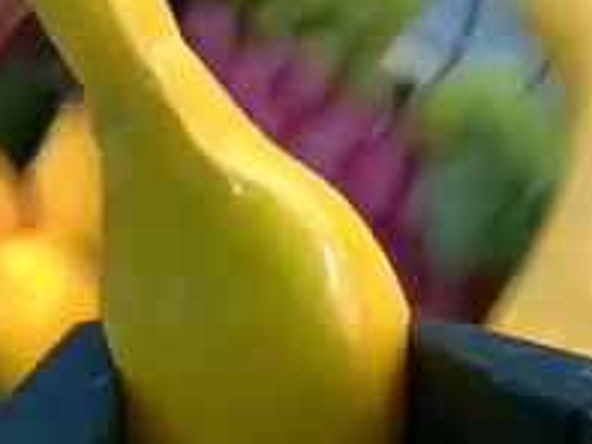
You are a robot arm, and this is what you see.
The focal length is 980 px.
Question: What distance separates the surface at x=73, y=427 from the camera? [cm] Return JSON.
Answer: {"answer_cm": 7.5}

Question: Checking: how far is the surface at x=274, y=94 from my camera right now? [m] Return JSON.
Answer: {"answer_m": 0.297}

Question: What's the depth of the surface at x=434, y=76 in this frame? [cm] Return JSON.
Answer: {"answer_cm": 35.3}

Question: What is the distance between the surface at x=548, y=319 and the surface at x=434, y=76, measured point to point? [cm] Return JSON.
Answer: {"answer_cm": 11.2}

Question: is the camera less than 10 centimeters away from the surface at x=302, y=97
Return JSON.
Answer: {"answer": false}

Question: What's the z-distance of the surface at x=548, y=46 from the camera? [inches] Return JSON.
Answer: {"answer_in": 11.4}

